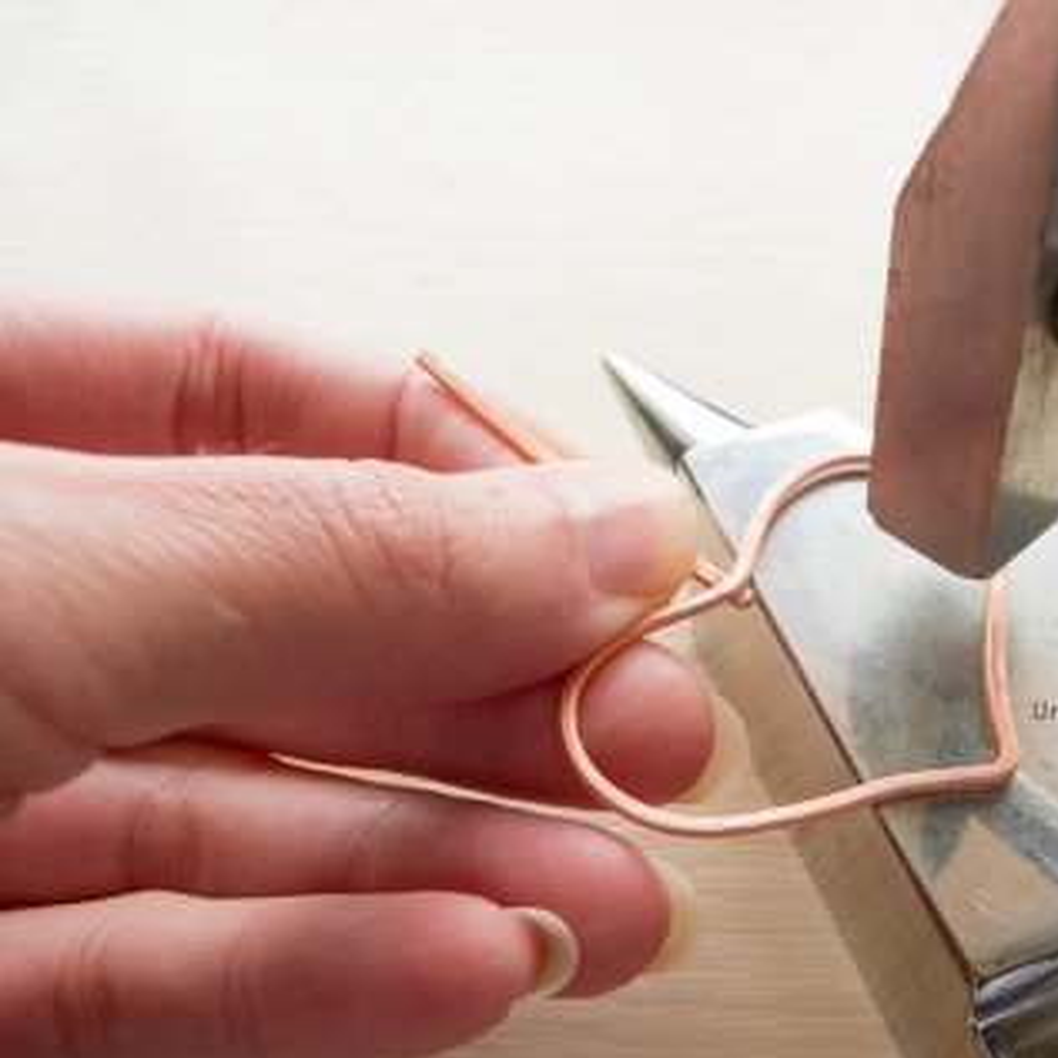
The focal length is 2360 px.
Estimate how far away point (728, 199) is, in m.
0.282
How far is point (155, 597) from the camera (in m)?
0.179
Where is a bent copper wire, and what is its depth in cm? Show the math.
Pixel: (738, 594)
Opposite edges: (416, 359), (999, 788)
Apparent span = sqrt((999 - 416)**2 + (788 - 359)**2) = 724 px
Physical span ~ 6.3 cm
Depth = focal length * physical span / apparent span = 2360 * 6.3 / 724 = 20.5 cm
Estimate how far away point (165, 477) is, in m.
0.183
